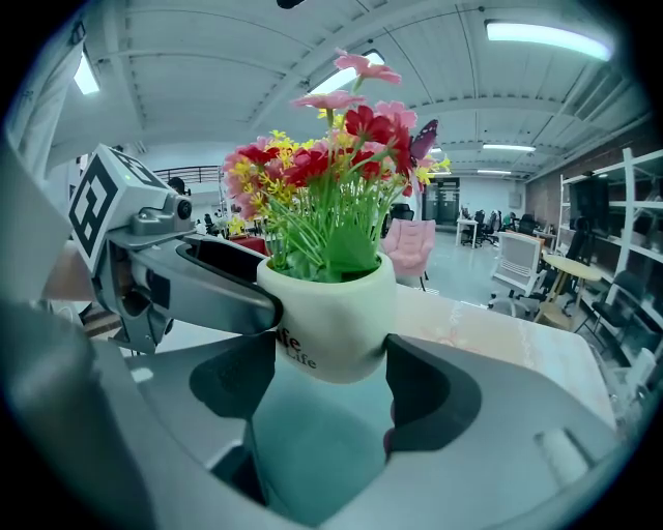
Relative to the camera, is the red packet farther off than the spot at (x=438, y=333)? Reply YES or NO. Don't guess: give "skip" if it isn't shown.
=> skip
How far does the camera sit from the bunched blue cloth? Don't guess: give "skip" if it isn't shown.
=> skip
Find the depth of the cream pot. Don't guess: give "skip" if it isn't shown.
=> 8.0 cm
